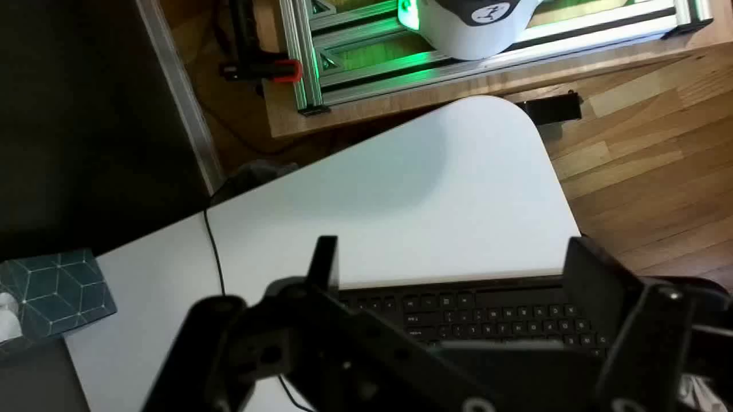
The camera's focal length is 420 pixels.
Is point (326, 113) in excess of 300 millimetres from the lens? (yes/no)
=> Yes.
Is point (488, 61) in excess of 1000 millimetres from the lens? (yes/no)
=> No.
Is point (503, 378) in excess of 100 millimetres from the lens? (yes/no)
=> No.
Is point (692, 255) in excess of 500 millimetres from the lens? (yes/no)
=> Yes.
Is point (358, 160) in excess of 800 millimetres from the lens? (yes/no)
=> No.
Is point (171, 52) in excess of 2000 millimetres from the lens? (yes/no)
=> No.
